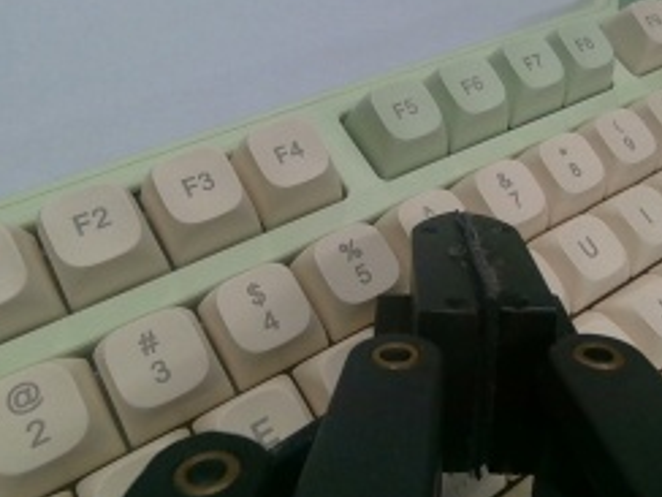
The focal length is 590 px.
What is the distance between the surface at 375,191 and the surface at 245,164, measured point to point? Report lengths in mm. 28 millimeters
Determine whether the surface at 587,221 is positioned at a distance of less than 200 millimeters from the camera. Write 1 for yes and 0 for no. 1
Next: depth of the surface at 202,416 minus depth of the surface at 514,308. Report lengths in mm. 25 millimeters
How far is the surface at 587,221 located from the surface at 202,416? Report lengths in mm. 87 millimeters
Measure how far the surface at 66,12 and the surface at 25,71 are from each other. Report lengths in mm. 28 millimeters
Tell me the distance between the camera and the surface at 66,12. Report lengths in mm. 194 millimeters
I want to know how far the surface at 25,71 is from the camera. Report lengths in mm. 179 millimeters
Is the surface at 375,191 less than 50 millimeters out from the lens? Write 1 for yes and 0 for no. 0
